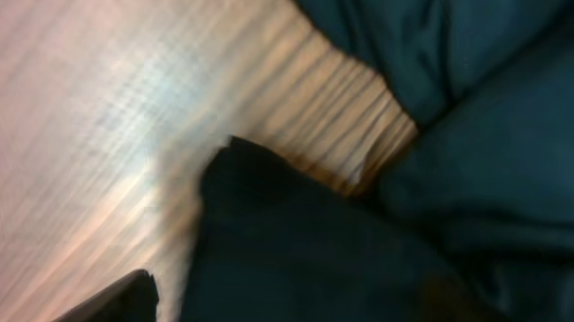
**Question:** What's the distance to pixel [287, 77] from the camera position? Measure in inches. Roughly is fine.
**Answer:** 7 in

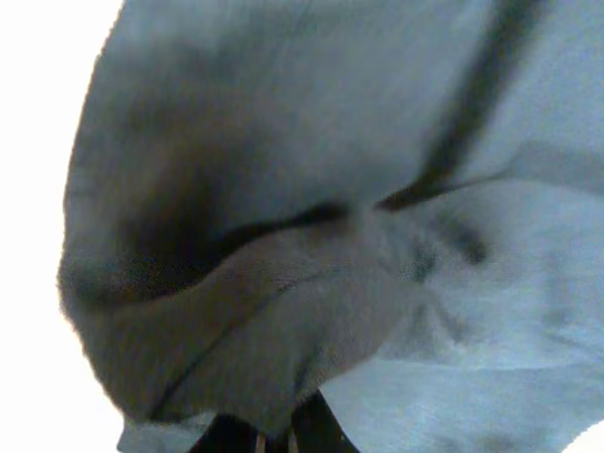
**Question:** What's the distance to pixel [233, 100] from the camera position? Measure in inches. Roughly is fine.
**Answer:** 5 in

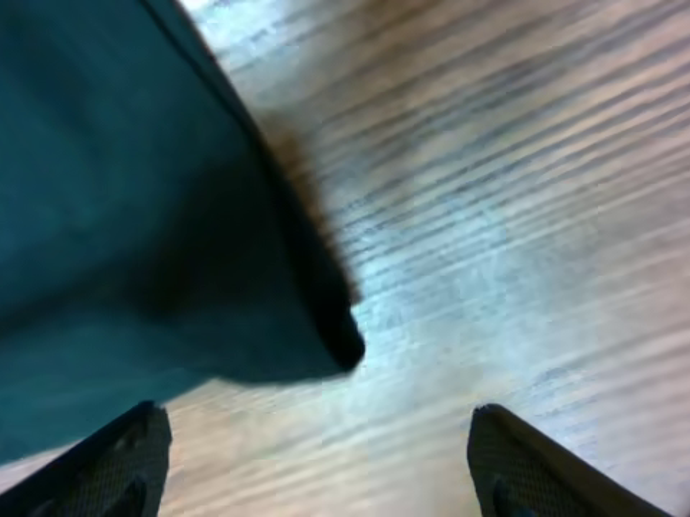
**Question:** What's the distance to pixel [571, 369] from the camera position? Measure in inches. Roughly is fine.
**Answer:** 6 in

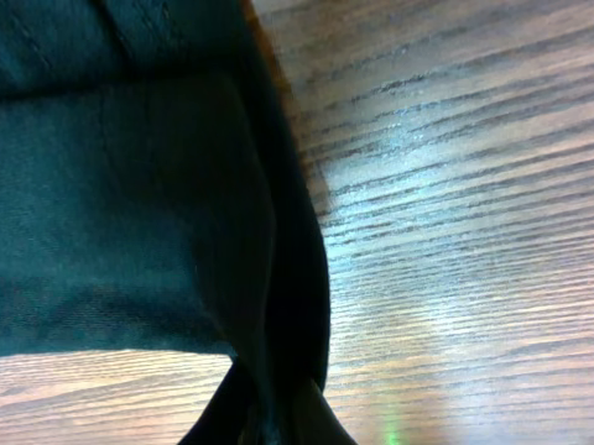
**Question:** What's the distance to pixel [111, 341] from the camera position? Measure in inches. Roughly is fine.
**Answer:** 6 in

